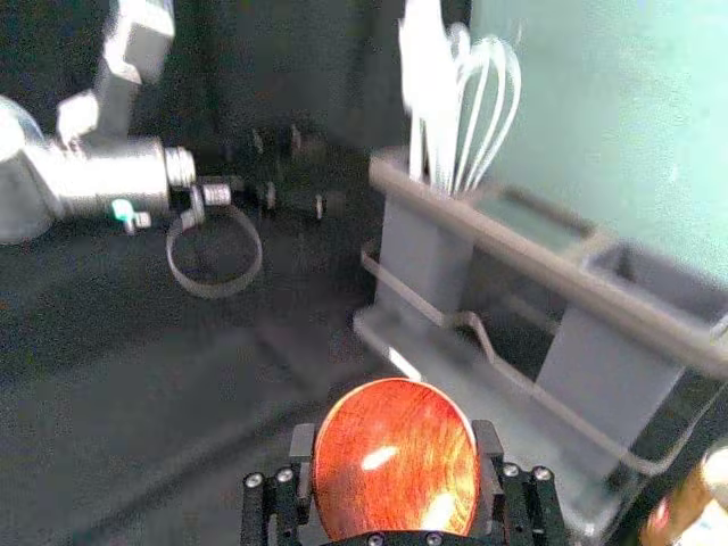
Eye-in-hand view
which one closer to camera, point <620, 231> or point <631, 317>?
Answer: point <631, 317>
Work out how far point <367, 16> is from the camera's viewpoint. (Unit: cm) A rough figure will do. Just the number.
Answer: 79
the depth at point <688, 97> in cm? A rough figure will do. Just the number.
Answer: 62
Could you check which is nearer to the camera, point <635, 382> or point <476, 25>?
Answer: point <635, 382>
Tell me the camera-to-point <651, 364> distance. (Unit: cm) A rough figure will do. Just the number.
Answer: 21
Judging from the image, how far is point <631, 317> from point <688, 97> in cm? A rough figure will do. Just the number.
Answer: 59
